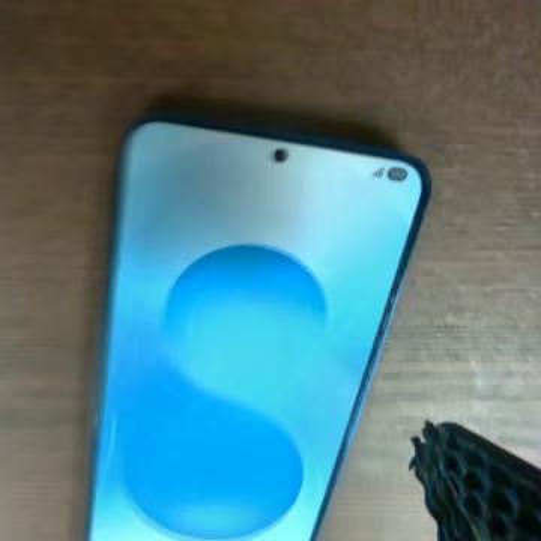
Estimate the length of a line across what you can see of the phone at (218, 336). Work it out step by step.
Physical size ≈ 7.7 cm
Edge pixels: (105, 326), (379, 352)
Size in the image = √((379 − 105)² + (352 − 326)²) = 275 px
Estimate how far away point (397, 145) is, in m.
0.125
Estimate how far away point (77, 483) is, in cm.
16.3
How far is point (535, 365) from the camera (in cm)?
14.8
